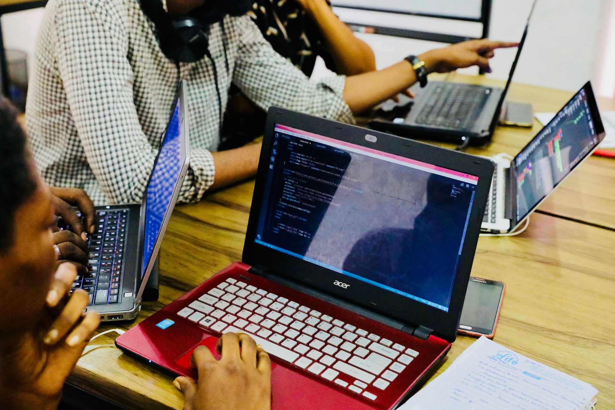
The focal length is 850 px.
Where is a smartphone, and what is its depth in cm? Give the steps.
Pixel: (481, 307)
Edges: (473, 335), (489, 280)
Span in the image = √((489 − 473)² + (335 − 280)²) = 57 px
Actual span ≈ 8.4 cm
Distance from the camera = focal length × actual span ÷ span in the image = 850 × 8.4 ÷ 57 = 125.3 cm
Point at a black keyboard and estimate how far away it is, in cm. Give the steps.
Pixel: (104, 257)
Edges: (97, 303), (113, 210)
Span in the image = √((113 − 97)² + (303 − 210)²) = 94 px
Actual span ≈ 14.2 cm
Distance from the camera = focal length × actual span ÷ span in the image = 850 × 14.2 ÷ 94 = 128.4 cm
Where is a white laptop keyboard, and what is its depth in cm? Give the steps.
Pixel: (302, 337)
Edges: (199, 298), (400, 372)
Span in the image = √((400 − 199)² + (372 − 298)²) = 214 px
Actual span ≈ 28.9 cm
Distance from the camera = focal length × actual span ÷ span in the image = 850 × 28.9 ÷ 214 = 114.8 cm
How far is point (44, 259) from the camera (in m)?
0.964
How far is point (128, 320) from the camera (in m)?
1.187
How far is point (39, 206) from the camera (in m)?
0.941
